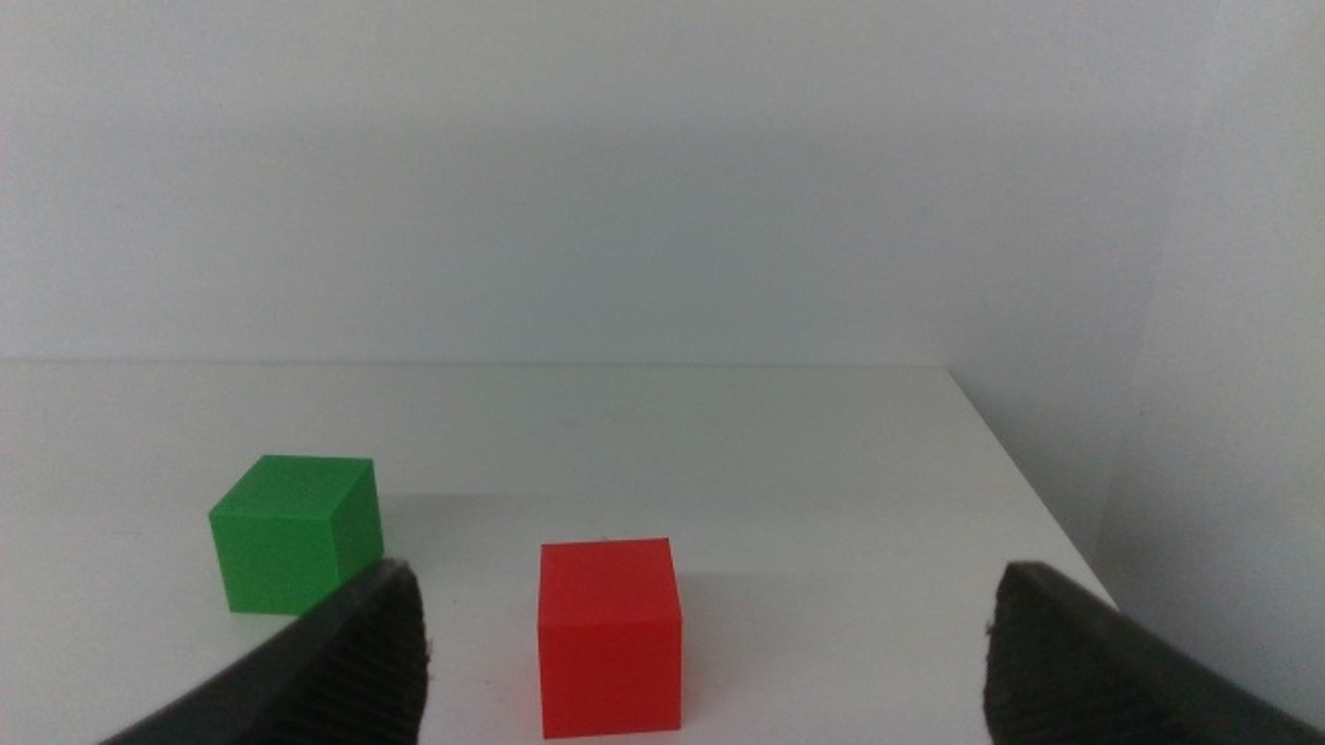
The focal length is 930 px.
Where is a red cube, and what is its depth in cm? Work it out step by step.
Location: (611, 634)
Endpoints: (537, 641), (681, 634)
Apparent size = √((681 - 537)² + (641 - 634)²) = 144 px
True size ≈ 4.9 cm
Distance = focal length · true size / apparent size = 930 · 4.9 / 144 = 31.6 cm
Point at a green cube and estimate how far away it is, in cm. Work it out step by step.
Location: (295, 532)
Endpoints: (216, 542), (379, 526)
Apparent size = √((379 - 216)² + (542 - 526)²) = 164 px
True size ≈ 6.8 cm
Distance = focal length · true size / apparent size = 930 · 6.8 / 164 = 38.6 cm
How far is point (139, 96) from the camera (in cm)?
58.3
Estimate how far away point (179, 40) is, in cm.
56.9
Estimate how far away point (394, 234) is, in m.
0.62
